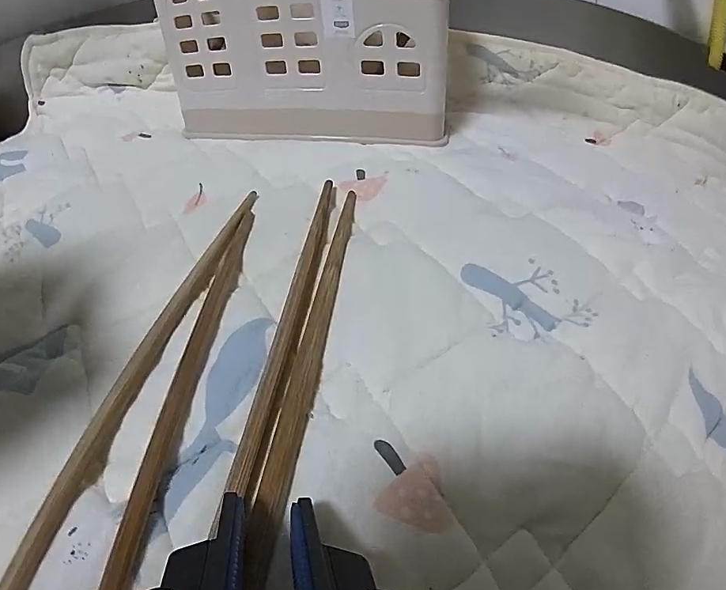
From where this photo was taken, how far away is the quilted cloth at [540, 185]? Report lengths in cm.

28.0

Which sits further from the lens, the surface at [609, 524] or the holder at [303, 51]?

holder at [303, 51]

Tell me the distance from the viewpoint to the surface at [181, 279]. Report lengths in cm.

20.4

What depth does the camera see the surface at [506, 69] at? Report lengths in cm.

36.2

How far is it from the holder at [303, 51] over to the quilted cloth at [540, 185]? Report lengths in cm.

16.4

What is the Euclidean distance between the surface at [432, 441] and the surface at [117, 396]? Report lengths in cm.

10.6

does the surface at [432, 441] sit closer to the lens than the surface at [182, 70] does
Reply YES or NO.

YES

